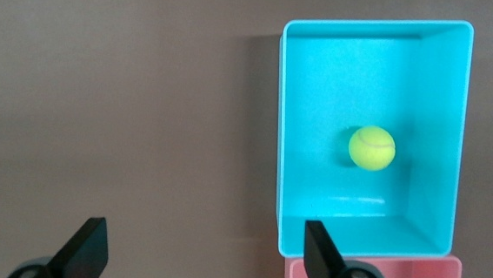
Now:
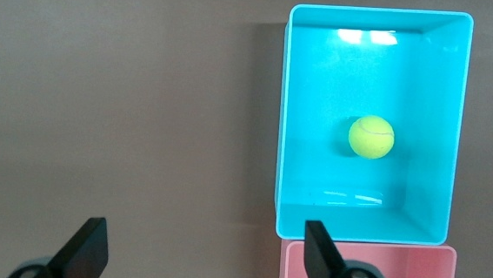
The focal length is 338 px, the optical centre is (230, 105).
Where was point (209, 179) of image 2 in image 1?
[209, 196]
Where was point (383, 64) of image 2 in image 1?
[381, 72]
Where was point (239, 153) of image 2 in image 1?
[238, 168]
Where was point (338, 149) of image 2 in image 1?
[339, 160]
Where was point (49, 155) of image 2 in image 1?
[47, 178]
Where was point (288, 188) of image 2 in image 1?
[289, 201]
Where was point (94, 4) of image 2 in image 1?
[83, 24]
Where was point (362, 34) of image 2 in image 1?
[358, 43]
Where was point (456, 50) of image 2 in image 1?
[456, 58]
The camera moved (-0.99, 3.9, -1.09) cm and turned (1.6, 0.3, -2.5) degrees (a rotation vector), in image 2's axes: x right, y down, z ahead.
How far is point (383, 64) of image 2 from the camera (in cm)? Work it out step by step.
In image 1: (381, 72)
Lens distortion: small
Without the rotation = (381, 72) rotated by (-1.6, -0.3, 2.5) degrees = (380, 88)
Shift in y = 88 - 64 = 24 px
Pixels from centre = 88 - 105 = -17 px
Depth = (focal length · move down - pixels from centre · move ahead) / shift = (338 · 3.9 - (-17) · (-1.09)) / 24 = (1318.2 - 18.53) / 24 = 1299.67 / 24 = 54.2 cm
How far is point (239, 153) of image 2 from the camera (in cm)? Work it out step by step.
In image 1: (238, 168)
Lens distortion: small
Without the rotation = (238, 168) rotated by (-1.6, -0.3, 2.5) degrees = (233, 178)
Shift in y = 178 - 153 = 25 px
Pixels from centre = 178 - 105 = 73 px
Depth = (focal length · move down - pixels from centre · move ahead) / shift = (338 · 3.9 - 73 · (-1.09)) / 25 = (1318.2 - (-79.57)) / 25 = 1397.77 / 25 = 55.9 cm
